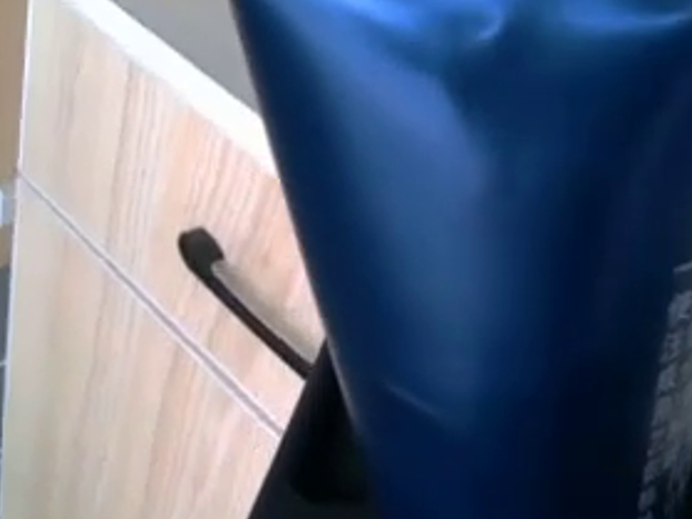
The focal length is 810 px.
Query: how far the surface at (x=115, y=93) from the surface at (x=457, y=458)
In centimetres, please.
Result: Best guess: 42 cm.
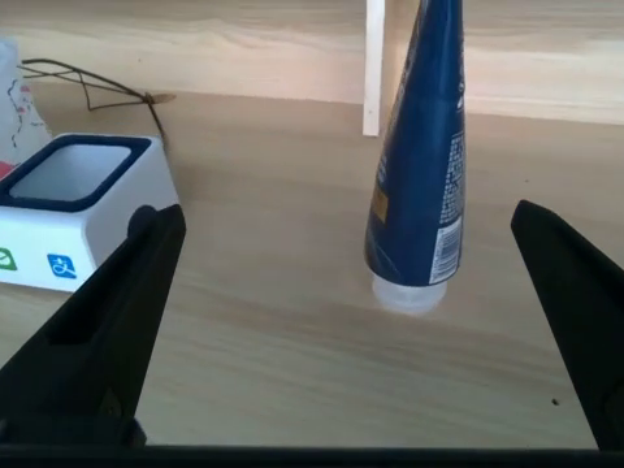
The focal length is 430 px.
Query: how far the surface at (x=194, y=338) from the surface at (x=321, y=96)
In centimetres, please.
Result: Best guess: 42 cm.
